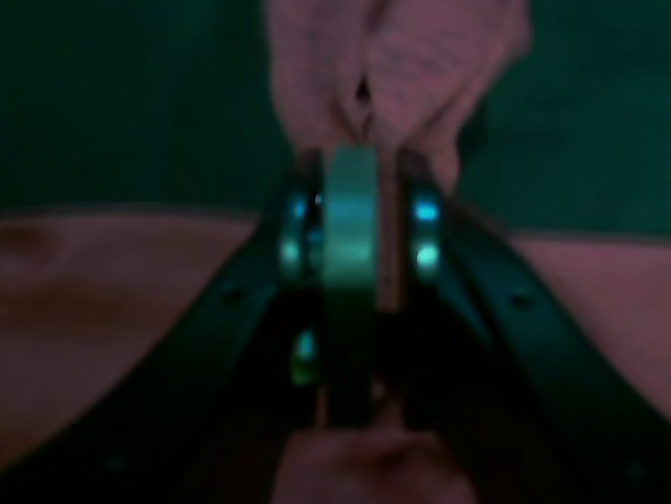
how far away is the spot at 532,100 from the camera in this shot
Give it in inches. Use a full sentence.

The spot at 532,100 lies at roughly 7.1in from the camera.

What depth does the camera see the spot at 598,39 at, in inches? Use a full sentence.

The spot at 598,39 is at a depth of 7.0in.

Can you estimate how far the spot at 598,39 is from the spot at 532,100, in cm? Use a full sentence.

A straight line from the spot at 532,100 to the spot at 598,39 would be 2.6cm long.

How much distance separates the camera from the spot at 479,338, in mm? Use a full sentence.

In camera coordinates, the spot at 479,338 has a depth of 75mm.

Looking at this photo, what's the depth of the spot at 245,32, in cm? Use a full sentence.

The range from the camera to the spot at 245,32 is 18.7cm.

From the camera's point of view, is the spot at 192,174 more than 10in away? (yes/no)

No

